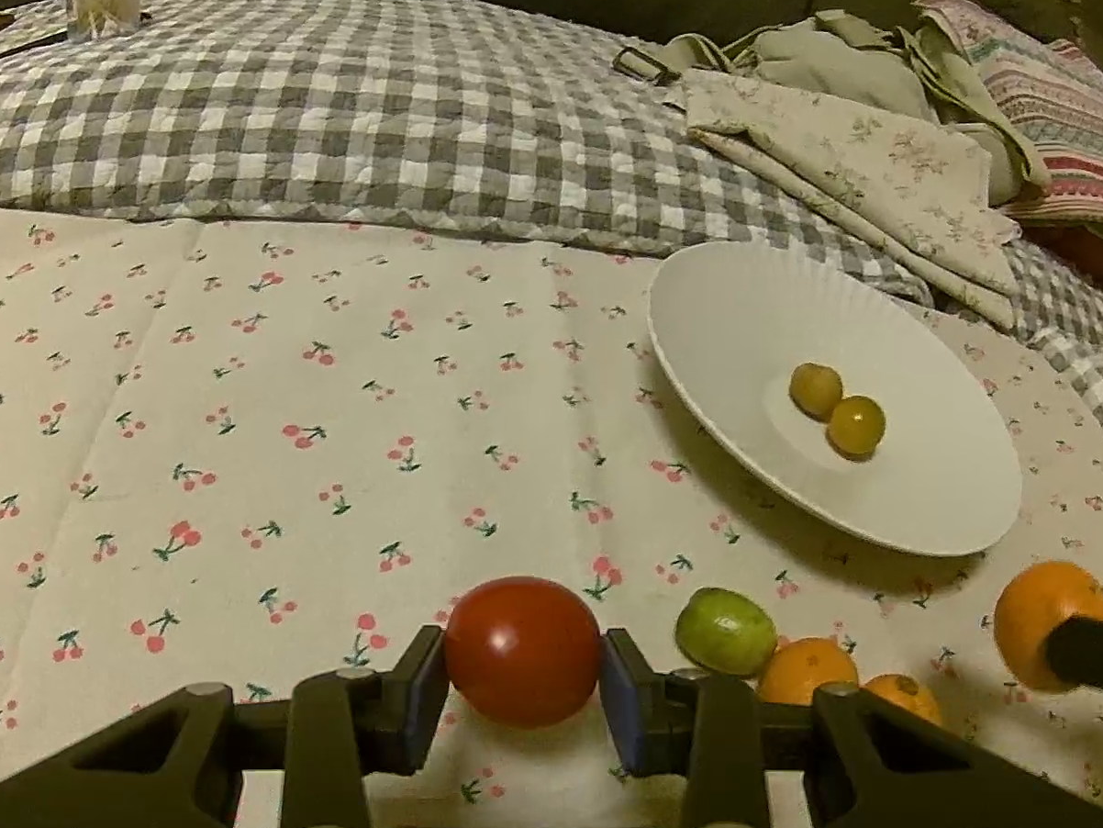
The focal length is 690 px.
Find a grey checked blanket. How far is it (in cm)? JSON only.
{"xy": [261, 95], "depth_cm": 33.6}
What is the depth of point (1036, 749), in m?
0.224
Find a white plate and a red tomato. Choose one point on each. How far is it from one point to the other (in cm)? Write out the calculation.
White plate: at (735, 314), depth ≈ 34.0 cm
Red tomato: at (521, 645), depth ≈ 14.5 cm
Difference across the image ≈ 16.6 cm
Depth difference = 34.0 − 14.5 = 19.5 cm
Total distance = √(difference across the image² + depth difference²) = √(16.6² + 19.5²) = 25.6 cm
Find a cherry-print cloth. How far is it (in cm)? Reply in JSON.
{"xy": [108, 467], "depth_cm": 22.9}
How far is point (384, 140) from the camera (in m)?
0.349
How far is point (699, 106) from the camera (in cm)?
43.4
